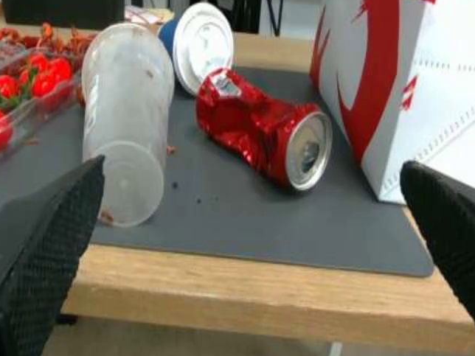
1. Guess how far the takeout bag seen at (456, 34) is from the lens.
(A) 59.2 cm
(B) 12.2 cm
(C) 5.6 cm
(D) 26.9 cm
D
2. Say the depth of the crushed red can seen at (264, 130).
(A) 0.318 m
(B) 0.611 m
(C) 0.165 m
A
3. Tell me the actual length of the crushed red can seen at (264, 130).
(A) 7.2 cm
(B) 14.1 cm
B
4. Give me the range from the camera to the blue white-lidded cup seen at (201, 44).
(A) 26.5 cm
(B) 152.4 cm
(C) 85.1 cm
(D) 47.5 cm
D
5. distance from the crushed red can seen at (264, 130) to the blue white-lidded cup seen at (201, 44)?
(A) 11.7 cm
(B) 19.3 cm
B
